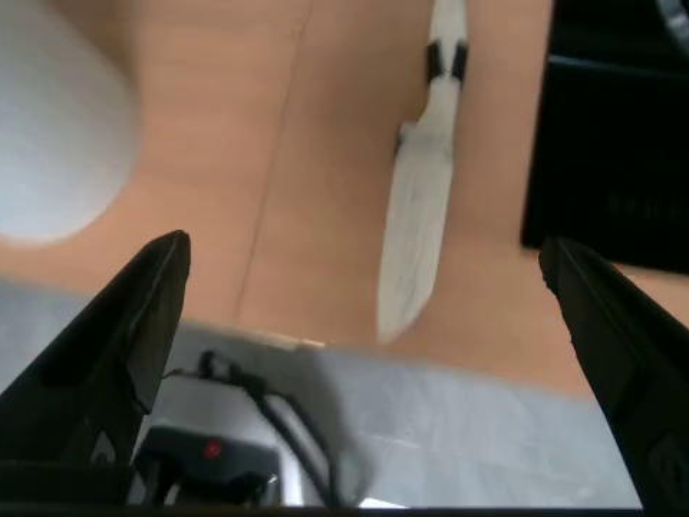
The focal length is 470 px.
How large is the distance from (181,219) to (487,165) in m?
0.248

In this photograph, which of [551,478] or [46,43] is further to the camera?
[551,478]

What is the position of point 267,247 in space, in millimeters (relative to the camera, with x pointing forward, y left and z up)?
(369, 61, 8)

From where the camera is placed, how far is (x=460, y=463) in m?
1.072

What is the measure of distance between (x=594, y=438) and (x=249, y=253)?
101.0 centimetres

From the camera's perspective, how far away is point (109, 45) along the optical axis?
421mm

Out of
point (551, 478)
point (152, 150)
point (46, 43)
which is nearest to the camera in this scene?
point (46, 43)

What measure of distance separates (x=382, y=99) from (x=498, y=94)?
0.307 ft

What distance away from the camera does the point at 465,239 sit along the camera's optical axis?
35.7 centimetres

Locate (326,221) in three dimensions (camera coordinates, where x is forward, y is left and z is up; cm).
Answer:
(36.9, 1.5, 2.9)

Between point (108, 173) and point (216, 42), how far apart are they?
0.152 metres

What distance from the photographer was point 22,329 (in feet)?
4.173

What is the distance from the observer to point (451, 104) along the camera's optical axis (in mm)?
364

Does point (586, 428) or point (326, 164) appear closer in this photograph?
point (326, 164)

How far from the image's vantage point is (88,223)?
14.92 inches

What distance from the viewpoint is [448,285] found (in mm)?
351

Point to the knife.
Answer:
(421, 214)

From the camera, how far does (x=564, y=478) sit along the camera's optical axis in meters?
1.044
